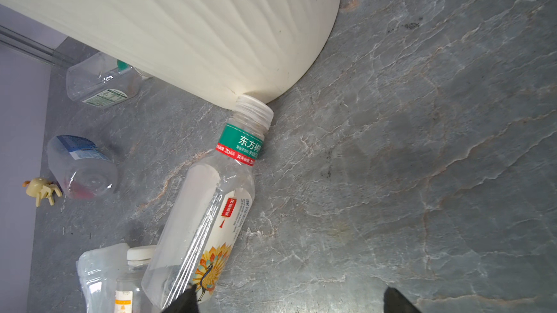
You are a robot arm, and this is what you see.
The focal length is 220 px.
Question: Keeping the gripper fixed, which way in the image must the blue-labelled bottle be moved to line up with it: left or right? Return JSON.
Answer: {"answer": "right"}

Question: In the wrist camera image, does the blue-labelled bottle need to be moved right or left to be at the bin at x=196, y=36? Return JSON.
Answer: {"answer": "right"}

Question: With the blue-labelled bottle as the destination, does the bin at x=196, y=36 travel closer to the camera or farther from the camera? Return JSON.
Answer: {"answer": "farther"}

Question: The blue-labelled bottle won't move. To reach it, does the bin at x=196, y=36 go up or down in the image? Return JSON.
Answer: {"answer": "down"}

